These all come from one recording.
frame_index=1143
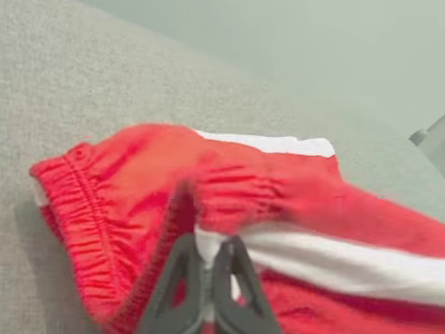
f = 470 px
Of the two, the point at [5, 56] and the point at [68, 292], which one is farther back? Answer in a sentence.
I think the point at [5, 56].

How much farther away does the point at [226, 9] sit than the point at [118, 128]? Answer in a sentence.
The point at [226, 9] is farther by 529 millimetres.

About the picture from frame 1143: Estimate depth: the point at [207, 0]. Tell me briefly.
Roughly 798 millimetres from the viewpoint.

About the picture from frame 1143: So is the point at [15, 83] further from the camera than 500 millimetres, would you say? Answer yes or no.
no

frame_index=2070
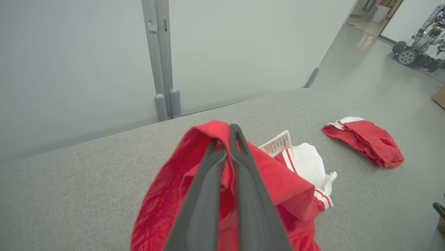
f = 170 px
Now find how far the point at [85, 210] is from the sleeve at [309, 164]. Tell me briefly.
~385 millimetres

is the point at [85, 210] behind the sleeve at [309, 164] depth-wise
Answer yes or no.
no

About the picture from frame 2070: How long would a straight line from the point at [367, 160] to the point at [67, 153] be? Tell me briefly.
Just about 677 millimetres.

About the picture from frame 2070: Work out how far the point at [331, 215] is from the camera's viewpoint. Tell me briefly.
Around 299 millimetres.

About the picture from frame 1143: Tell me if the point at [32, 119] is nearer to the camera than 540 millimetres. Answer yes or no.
yes

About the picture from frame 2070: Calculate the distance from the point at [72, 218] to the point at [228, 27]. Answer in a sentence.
It comes to 666 millimetres.

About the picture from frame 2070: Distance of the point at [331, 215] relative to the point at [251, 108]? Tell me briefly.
Around 308 millimetres.

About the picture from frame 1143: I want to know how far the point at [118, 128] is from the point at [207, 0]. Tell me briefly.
564 millimetres

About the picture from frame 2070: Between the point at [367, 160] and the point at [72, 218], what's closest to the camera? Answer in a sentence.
It's the point at [72, 218].

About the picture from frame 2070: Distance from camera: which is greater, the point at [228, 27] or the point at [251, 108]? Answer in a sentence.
The more distant is the point at [228, 27].

